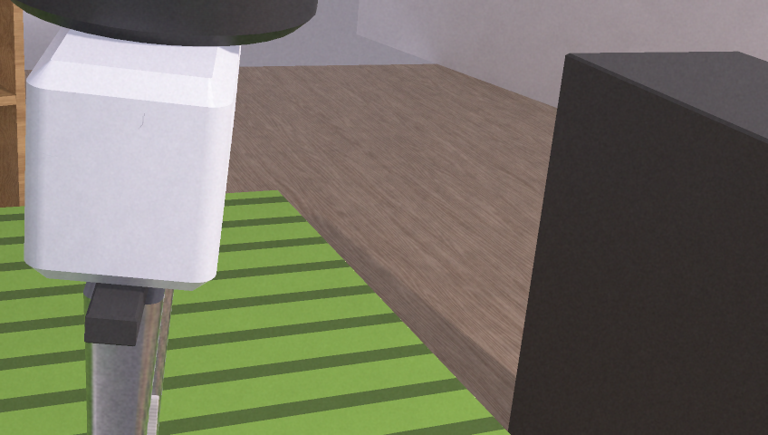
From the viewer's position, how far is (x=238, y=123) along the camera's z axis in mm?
3856

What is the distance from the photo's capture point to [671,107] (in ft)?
4.50

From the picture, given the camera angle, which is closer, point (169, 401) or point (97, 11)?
point (97, 11)

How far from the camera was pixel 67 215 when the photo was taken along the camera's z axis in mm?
192

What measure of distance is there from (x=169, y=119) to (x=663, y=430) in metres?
1.34

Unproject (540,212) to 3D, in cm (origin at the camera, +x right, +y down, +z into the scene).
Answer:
(47.0, -1.5, 328.8)

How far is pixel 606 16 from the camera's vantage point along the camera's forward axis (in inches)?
165.02

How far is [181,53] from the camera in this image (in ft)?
0.65

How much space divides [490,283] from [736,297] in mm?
1489

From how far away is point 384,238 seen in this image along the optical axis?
117.35 inches

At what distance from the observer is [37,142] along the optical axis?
0.19 meters

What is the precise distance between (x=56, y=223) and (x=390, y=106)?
4.09 metres

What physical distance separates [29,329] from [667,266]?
0.86 metres

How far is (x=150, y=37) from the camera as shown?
19.8 centimetres

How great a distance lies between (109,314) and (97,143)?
3.0 cm

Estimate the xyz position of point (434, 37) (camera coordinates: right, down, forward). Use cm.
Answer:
(23.0, -82.3, 500.0)

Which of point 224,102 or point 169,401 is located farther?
point 169,401

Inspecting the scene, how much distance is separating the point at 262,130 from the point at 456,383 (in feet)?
10.13

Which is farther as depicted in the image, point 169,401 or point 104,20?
point 169,401

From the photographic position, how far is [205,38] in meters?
0.20

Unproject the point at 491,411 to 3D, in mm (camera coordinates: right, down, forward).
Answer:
(214, 388, 2182)
